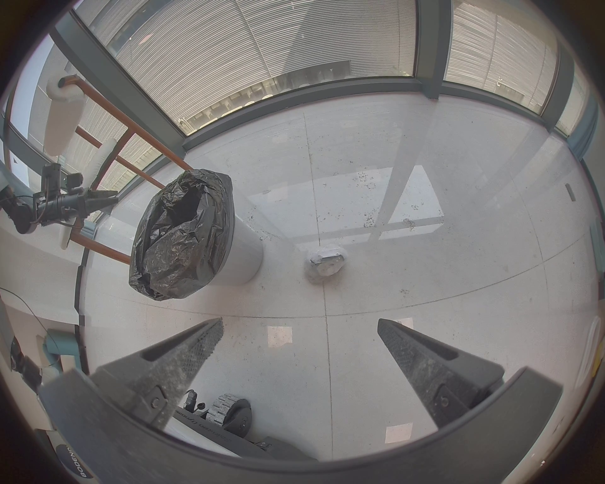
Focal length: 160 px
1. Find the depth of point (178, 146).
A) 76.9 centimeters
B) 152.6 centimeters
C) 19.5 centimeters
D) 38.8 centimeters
A
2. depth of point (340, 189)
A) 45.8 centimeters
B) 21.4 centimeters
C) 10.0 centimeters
A
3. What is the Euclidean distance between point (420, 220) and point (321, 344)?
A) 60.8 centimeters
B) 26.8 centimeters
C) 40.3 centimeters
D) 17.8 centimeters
C
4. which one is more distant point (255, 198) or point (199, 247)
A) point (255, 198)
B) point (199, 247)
A
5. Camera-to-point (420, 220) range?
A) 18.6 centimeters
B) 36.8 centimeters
B
